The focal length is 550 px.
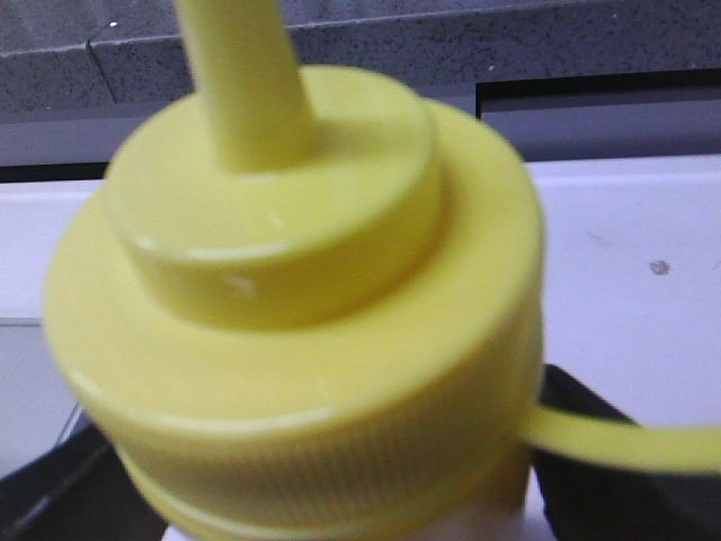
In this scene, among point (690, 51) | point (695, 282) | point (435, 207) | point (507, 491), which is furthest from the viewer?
point (690, 51)

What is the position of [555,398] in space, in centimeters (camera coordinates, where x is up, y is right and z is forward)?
(-2.5, 3.6, 10.1)

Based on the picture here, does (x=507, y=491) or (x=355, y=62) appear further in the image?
(x=355, y=62)

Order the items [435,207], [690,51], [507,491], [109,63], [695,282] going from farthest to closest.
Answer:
[109,63]
[690,51]
[695,282]
[507,491]
[435,207]

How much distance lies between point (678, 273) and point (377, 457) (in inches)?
10.29

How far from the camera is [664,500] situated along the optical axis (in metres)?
0.070

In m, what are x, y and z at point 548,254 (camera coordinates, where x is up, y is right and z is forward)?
(0.002, 0.098, 0.287)

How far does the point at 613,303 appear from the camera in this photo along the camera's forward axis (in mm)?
257

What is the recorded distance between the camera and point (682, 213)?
294 millimetres

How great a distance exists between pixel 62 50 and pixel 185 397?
34.9 cm

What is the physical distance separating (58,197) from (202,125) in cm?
38.6

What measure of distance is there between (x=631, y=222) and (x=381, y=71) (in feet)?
0.517

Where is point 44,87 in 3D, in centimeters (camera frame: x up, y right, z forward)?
(10.6, -19.4, 34.7)

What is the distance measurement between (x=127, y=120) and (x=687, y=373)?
1.150 ft

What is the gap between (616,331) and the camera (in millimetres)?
245

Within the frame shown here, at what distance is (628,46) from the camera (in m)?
0.283

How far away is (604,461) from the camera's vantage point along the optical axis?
85 mm

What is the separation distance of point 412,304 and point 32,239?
1.237 ft

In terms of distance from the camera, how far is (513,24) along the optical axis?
0.934 feet

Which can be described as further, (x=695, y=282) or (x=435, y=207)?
(x=695, y=282)

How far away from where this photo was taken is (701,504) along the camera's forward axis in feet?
0.223

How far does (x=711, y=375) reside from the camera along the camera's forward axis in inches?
8.82

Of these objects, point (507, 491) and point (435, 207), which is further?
point (507, 491)
